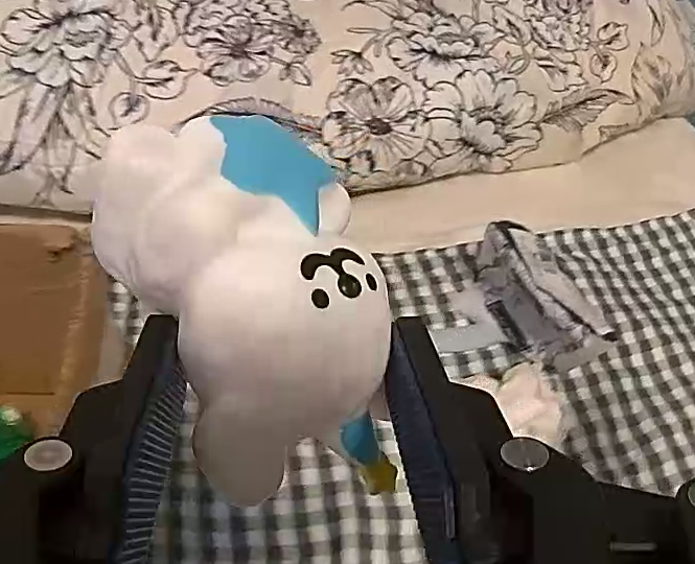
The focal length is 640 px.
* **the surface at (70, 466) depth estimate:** 7.7 cm.
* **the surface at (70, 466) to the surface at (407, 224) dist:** 53.0 cm.
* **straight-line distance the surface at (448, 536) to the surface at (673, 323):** 49.0 cm.
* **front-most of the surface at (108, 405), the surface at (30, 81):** The surface at (108, 405).
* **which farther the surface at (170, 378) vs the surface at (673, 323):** The surface at (673, 323).
